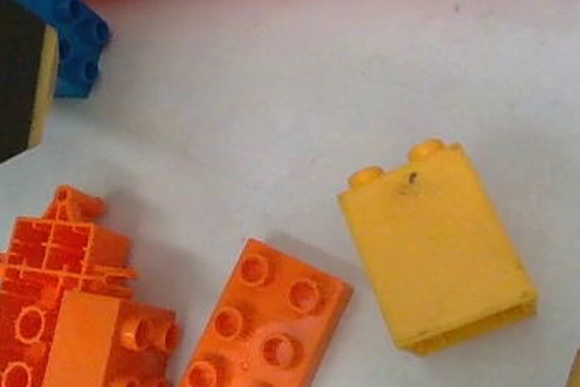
gripper goes 2 cm forward, fingertips short of the yellow brick @ x=446, y=275?
Options: Yes | No
Answer: Yes
Tell me if the yellow brick @ x=446, y=275 is on the right or left side of the gripper as shown in the photo.
Options: right | left
Answer: right
